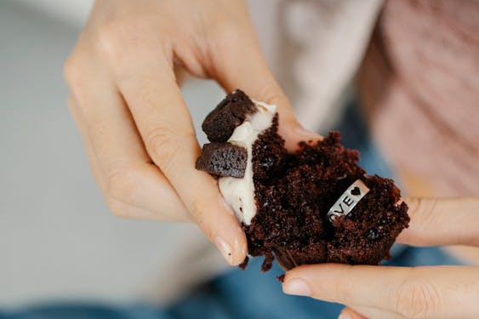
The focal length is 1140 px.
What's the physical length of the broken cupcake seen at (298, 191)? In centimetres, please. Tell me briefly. Judging from the image, the broken cupcake seen at (298, 191) is about 6cm long.
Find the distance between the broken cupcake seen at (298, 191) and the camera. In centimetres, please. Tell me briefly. Relative to the camera, the broken cupcake seen at (298, 191) sits at a depth of 30cm.
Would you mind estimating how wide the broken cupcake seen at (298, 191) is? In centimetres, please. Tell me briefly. Edge to edge, the broken cupcake seen at (298, 191) spans 4cm.
